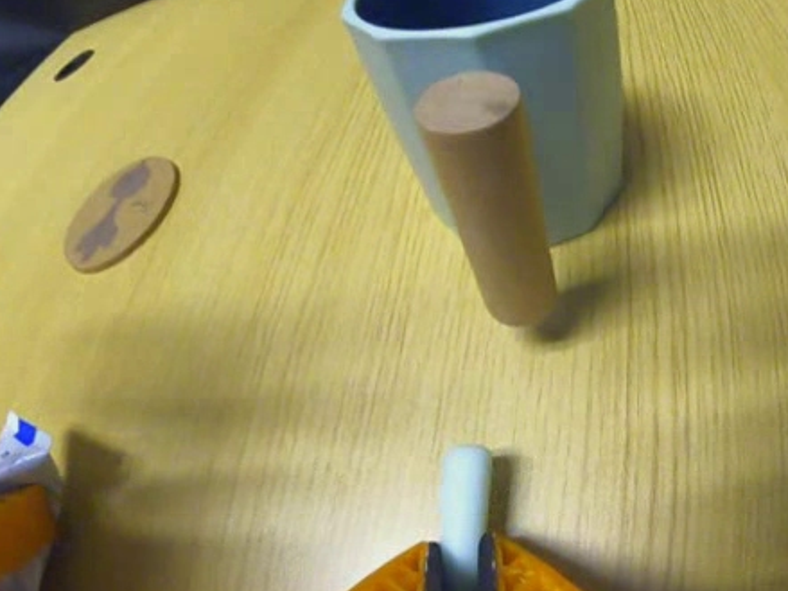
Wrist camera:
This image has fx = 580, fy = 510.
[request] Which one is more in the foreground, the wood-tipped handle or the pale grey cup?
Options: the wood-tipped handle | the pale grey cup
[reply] the wood-tipped handle
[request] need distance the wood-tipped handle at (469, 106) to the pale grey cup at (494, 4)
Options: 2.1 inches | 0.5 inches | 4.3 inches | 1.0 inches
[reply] 4.3 inches
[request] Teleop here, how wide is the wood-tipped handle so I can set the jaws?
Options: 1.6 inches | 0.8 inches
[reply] 0.8 inches
